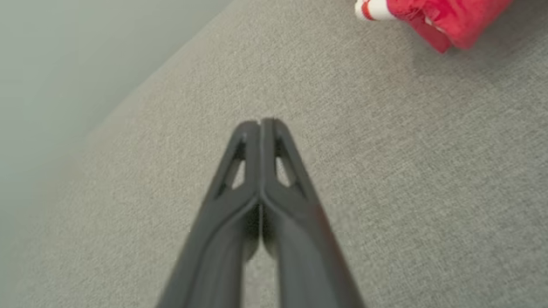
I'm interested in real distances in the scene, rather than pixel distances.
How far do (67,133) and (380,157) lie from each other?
88.8 centimetres

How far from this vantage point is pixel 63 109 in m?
0.893

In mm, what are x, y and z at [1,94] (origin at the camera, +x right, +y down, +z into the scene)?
(-566, -120, 845)

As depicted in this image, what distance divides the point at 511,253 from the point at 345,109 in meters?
0.110

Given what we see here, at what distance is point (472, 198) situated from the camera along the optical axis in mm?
186

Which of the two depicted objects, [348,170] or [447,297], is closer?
[447,297]

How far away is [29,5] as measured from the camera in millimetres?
719

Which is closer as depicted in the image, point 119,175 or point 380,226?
point 380,226

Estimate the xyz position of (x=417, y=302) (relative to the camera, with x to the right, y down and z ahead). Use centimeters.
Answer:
(5.7, 5.9, 18.5)

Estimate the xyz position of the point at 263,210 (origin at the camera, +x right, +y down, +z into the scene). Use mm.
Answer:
(-2, 10, 84)

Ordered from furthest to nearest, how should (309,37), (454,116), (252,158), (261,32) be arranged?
(261,32) > (309,37) > (454,116) > (252,158)

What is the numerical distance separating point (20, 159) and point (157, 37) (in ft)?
1.562

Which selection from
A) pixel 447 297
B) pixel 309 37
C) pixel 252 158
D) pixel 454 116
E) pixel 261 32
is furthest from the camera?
pixel 261 32

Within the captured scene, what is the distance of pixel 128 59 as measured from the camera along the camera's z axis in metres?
0.827

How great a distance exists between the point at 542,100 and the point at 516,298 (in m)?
0.079

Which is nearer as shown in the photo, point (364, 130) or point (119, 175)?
point (364, 130)

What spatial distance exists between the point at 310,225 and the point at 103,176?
40.0 cm

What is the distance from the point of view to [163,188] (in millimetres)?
339

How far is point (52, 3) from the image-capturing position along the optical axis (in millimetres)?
723

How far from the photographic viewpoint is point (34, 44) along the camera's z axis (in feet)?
2.548

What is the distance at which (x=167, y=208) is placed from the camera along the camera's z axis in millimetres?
322

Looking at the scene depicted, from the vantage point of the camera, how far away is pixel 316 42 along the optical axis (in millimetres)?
295

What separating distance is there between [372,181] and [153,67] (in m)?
0.715
